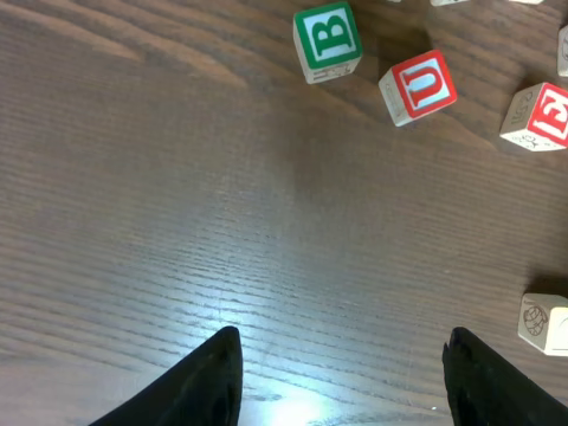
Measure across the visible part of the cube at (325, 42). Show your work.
Real size ≈ 3.2 cm
Opposite edges: (297, 50), (357, 35)
Size in the image = sqrt((357 - 297)^2 + (50 - 35)^2) = 62 px
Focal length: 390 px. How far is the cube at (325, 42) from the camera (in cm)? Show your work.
Depth = focal length * real size / size in the image = 390 * 3.2 / 62 = 20.1 cm
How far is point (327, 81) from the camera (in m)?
0.232
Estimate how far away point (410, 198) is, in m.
0.244
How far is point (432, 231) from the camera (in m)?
0.248
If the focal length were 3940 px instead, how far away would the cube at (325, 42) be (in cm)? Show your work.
Depth = focal length * real size / size in the image = 3940 * 3.2 / 62 = 203.4 cm
